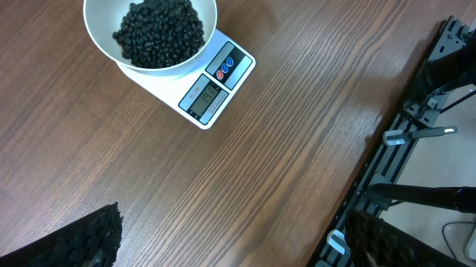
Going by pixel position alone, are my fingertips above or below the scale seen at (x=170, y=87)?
below
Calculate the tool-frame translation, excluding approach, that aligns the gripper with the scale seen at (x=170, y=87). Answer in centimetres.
left: 10.7 centimetres, then down: 2.9 centimetres
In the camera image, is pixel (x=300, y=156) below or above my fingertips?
above
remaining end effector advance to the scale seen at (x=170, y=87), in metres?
roughly 0.301 metres
